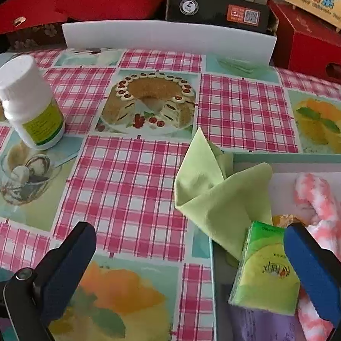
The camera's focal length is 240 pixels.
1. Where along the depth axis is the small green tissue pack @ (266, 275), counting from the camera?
Approx. 5.5 inches
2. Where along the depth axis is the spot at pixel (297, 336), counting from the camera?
Approx. 5.5 inches
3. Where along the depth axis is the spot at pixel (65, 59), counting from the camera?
Approx. 13.2 inches
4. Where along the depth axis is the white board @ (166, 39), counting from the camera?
Approx. 14.4 inches
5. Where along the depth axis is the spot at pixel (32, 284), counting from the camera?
Approx. 2.5 inches
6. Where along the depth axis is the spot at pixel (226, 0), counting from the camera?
Approx. 12.2 inches
